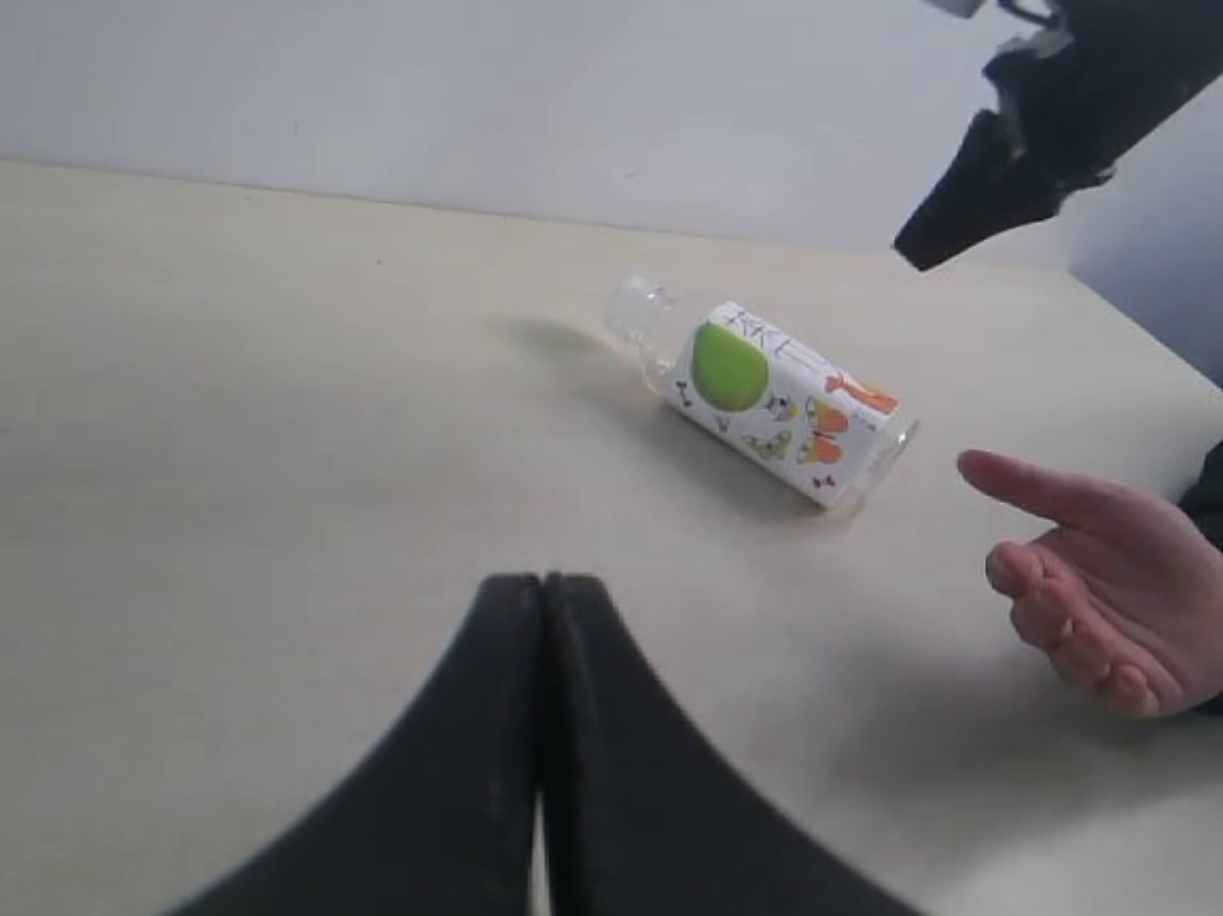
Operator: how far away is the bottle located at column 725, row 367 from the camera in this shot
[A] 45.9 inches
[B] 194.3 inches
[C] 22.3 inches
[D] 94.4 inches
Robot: [C]
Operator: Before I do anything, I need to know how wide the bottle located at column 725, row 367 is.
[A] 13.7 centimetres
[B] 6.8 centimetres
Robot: [B]
